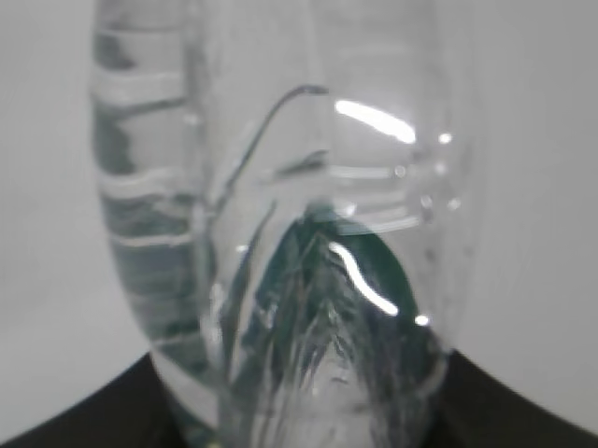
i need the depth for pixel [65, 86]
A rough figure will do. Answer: ~29 centimeters
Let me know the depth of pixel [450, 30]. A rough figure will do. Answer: ~34 centimeters
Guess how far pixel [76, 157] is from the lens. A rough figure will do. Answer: ~30 centimeters
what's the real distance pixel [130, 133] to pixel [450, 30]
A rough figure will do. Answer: ~24 centimeters
